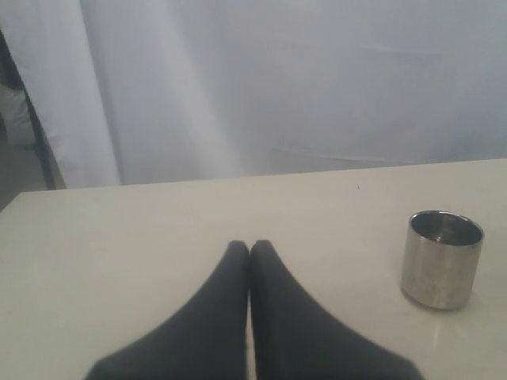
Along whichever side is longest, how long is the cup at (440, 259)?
It measures roughly 0.108 m.
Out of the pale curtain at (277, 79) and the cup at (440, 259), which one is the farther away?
The pale curtain is more distant.
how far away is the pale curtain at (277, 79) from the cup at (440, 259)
It's about 0.547 m.
